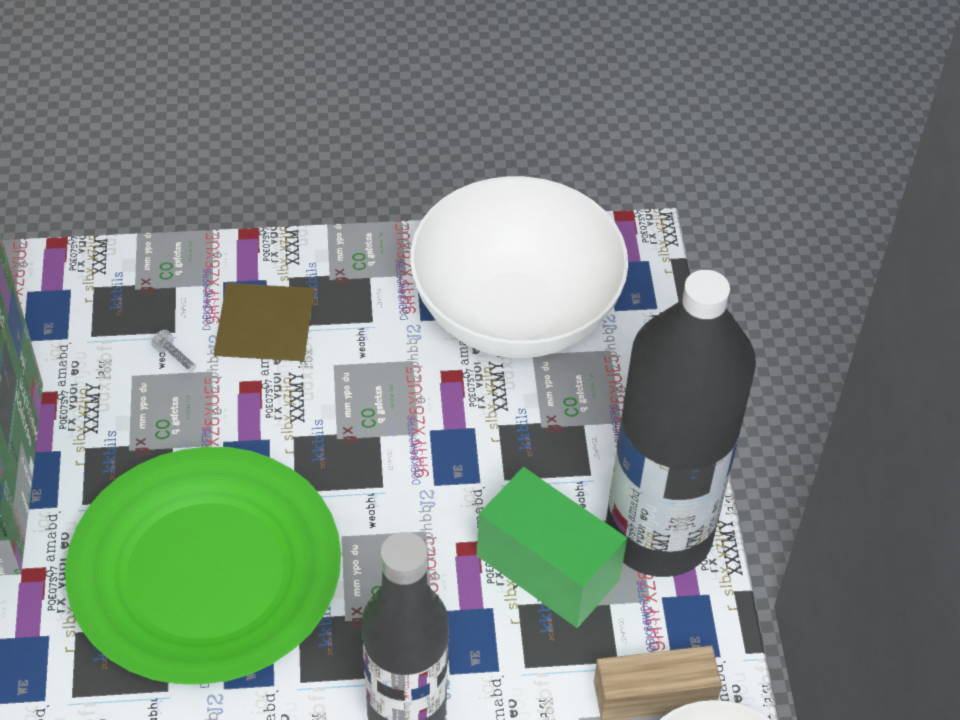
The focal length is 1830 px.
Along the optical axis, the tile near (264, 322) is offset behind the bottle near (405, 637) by 0.35 m.
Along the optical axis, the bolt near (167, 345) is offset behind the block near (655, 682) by 0.21 m.
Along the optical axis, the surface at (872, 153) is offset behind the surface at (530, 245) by 1.20 m.
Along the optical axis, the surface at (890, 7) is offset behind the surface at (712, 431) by 1.74 m.
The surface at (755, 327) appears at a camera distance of 2.62 m.
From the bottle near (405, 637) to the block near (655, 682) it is 0.22 m.
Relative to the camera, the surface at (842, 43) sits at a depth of 2.97 m.
